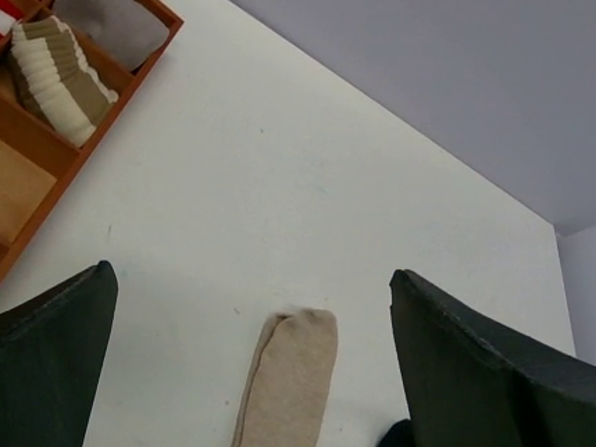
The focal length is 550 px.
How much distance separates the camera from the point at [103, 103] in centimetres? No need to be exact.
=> Roughly 39 cm.
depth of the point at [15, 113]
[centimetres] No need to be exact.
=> About 35 cm.
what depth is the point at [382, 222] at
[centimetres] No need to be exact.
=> Looks like 64 cm.
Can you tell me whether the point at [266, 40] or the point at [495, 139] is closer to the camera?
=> The point at [266, 40].
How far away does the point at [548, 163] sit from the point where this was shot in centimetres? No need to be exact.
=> The point at [548, 163] sits about 81 cm away.
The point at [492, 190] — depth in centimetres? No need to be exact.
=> 84 cm or so.
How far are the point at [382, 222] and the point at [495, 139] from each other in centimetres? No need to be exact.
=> roughly 25 cm
